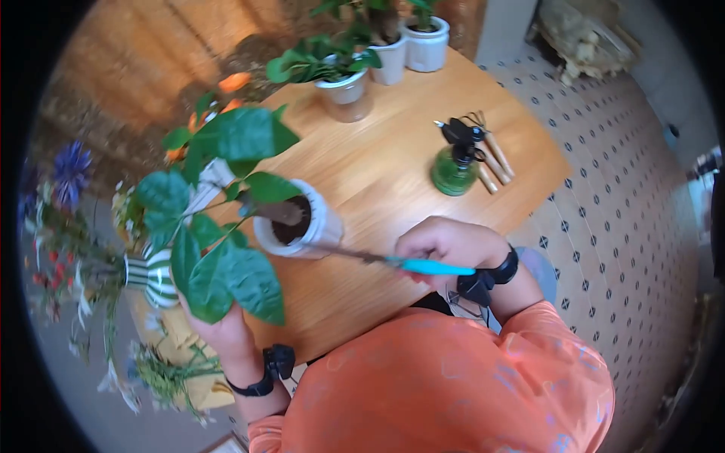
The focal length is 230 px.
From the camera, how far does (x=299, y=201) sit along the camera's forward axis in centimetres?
30.2

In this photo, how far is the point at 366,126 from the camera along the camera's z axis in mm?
442

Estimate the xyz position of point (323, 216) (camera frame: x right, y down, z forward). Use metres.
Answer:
(-0.068, -0.010, 0.304)

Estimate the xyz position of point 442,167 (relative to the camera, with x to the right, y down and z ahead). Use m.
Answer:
(0.108, -0.089, 0.351)

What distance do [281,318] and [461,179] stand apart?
312 mm

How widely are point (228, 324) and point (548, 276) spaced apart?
80.7 centimetres

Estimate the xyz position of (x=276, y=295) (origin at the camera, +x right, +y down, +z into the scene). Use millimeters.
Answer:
(-69, 51, 148)

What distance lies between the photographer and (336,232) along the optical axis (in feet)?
1.295

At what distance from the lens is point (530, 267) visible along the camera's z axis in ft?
1.932

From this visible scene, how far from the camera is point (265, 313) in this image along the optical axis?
14.3 centimetres

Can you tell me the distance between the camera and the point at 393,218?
0.389 m

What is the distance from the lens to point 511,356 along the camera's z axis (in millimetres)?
166

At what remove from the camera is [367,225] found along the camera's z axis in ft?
1.281

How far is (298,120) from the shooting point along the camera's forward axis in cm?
47.4

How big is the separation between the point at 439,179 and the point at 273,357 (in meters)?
0.363
